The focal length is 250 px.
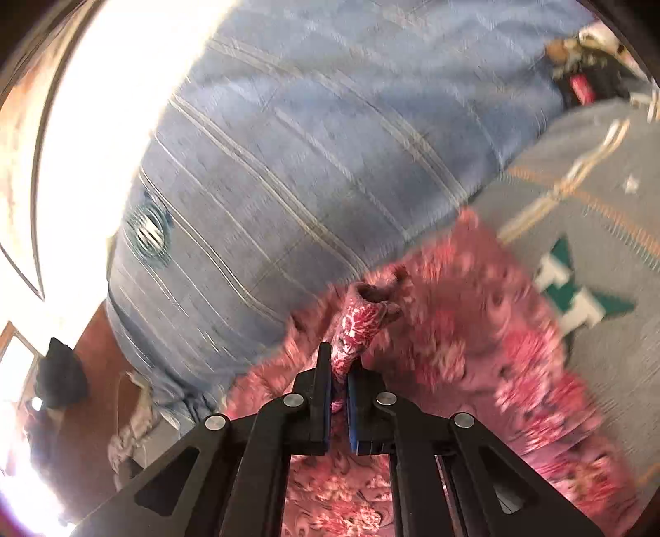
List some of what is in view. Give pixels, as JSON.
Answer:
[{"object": "pink garment", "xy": [363, 318]}, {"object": "wooden floor", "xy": [95, 343]}]

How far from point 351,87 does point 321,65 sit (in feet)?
0.17

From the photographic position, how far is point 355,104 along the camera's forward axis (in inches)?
9.30

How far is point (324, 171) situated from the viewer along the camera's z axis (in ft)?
0.93

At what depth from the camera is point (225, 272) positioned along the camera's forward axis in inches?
14.98

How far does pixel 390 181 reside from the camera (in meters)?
0.27

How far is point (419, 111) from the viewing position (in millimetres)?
225

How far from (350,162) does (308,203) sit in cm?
7.3

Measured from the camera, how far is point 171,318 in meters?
0.46

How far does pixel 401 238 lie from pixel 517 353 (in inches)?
8.87

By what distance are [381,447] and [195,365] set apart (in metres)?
0.56

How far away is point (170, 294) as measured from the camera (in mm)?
431

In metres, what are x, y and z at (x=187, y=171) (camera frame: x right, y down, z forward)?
(-0.230, -0.175, 0.322)

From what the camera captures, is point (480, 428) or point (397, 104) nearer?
point (480, 428)

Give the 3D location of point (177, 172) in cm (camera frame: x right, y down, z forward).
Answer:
(-25.4, -17.9, 32.6)

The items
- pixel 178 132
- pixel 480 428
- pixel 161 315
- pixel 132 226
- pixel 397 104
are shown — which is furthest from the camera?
pixel 161 315

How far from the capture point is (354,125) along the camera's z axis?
249 millimetres

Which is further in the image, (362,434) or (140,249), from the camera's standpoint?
(140,249)
